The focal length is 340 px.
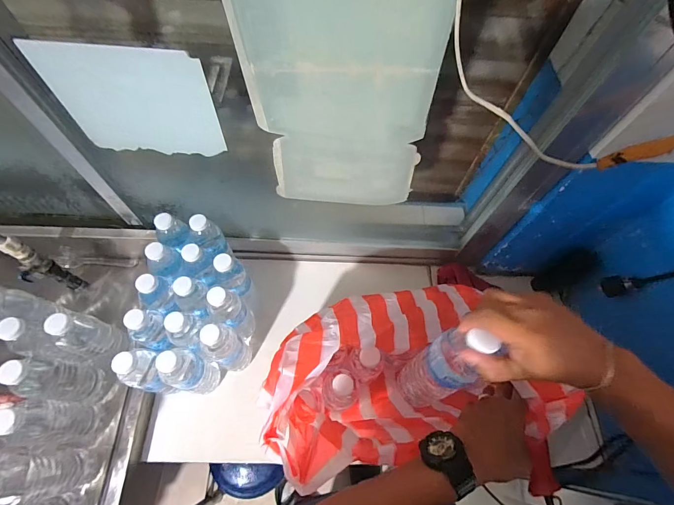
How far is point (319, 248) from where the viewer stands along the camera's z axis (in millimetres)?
786

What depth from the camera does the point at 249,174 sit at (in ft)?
2.113

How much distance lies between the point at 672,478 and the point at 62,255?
987 mm

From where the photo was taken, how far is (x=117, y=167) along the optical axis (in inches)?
22.17

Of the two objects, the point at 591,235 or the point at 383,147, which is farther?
the point at 591,235

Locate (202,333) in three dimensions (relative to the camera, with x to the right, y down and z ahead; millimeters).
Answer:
(-208, 126, 525)

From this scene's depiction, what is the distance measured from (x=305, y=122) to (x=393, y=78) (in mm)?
132

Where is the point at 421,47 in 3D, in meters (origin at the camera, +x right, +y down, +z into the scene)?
(0.092, -0.223, 0.369)

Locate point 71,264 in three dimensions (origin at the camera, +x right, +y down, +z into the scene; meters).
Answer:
(-0.564, 0.026, 0.719)

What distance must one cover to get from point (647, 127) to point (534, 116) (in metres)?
0.177

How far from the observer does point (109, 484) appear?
55.8cm

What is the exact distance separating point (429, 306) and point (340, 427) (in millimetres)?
217

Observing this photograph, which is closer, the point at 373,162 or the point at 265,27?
the point at 265,27

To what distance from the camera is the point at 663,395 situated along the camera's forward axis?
311mm

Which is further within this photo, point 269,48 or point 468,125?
point 468,125

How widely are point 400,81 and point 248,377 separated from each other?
60.0 cm

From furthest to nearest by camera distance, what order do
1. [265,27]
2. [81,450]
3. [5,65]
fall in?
[81,450], [5,65], [265,27]

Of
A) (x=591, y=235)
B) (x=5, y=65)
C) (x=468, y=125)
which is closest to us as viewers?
(x=5, y=65)

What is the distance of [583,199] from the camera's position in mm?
669

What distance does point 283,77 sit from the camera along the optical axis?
410 mm

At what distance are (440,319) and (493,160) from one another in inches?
17.64

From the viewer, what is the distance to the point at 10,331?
1.565 feet

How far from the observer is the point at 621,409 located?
1.064 feet
